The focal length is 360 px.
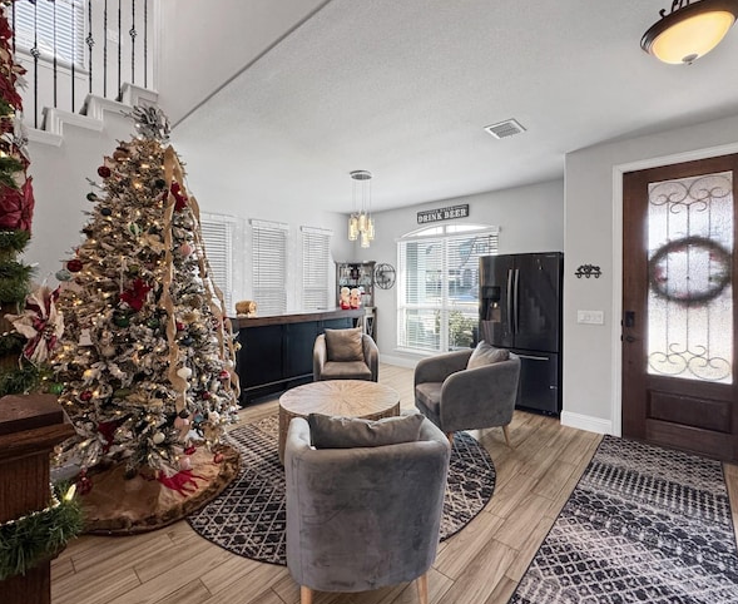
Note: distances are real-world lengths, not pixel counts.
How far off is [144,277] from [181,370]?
609 mm

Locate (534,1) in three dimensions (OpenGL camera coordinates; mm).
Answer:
(796, 1442, -1672)

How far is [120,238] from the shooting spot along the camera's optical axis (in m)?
2.21

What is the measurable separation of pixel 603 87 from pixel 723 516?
2824 mm

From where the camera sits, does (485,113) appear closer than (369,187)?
Yes

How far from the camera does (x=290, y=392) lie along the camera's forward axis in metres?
2.92

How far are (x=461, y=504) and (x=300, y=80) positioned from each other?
2932 mm

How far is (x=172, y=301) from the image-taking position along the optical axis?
7.50 feet

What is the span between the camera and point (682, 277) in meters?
2.95

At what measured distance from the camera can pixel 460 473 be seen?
2628 millimetres

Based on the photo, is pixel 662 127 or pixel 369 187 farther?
pixel 369 187

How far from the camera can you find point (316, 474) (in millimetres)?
1348

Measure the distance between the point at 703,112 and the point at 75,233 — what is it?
4.87 m

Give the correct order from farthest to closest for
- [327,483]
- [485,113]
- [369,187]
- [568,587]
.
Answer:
[369,187]
[485,113]
[568,587]
[327,483]

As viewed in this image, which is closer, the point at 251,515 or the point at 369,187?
the point at 251,515

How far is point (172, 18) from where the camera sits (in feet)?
10.4

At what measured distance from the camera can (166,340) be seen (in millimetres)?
2255

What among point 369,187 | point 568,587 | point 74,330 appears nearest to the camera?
point 568,587

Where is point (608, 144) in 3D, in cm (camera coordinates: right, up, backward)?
(224, 147, -325)

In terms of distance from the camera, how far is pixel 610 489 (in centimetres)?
243

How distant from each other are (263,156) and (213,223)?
1.68 metres

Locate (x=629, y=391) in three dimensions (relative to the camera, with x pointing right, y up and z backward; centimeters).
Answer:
(239, -82, -321)

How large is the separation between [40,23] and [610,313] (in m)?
6.65
